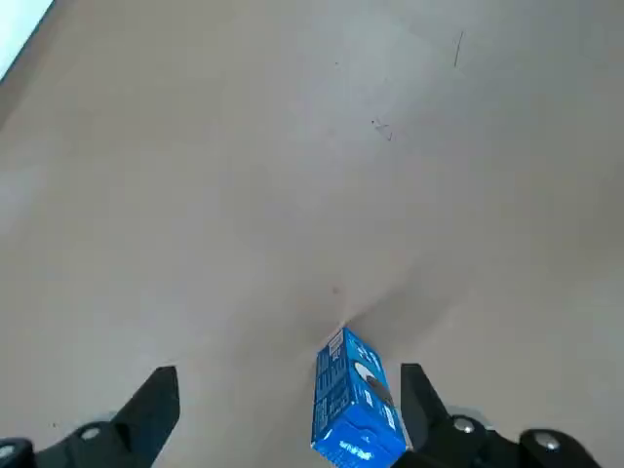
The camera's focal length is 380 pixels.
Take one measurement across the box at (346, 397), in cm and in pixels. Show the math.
Actual size ≈ 7.4 cm
Edges: (315, 397), (391, 397)
Size in the image = 391 - 315 = 76 px
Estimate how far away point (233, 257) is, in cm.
47.3
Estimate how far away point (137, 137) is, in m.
0.460
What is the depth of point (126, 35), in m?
0.448
